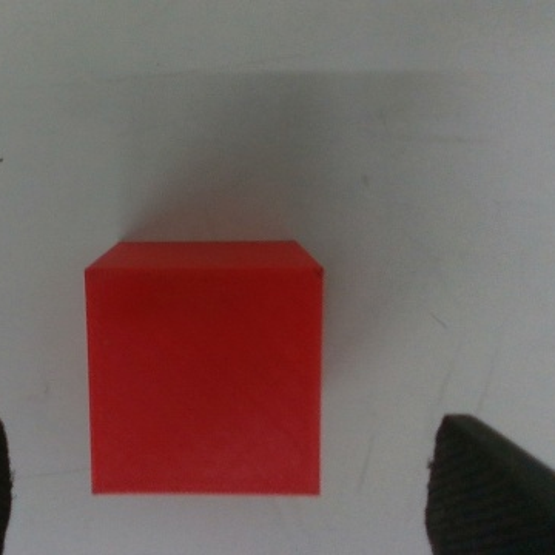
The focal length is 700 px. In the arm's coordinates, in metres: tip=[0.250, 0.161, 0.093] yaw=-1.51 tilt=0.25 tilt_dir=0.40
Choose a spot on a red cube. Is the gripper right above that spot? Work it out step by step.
Red cube: pixel (205, 367)
Going straight down, the gripper lands at: (225, 407)
Gap right in the picture: about -0.005 m
Gap up in the picture: about 0.008 m
Picture right, in the arm's axes = (cos(yaw), sin(yaw)) = (cos(-1.51), sin(-1.51)) = (0.061, -0.998)
Picture up, in the arm's axes = (-sin(yaw), cos(yaw)) = (0.998, 0.061)
Move = gap right * picture right + gap up * picture up = -0.005 * (0.061, -0.998) + 0.008 * (0.998, 0.061) = (0.008, 0.005) m
New position = tip + move = (0.250, 0.161) + (0.008, 0.005) = (0.258, 0.166) m
Distance to move = sqrt(0.008^2 + 0.005^2) = 0.009 m
Lined up (within 0.02 m)? 0.009 < 0.02, so yes
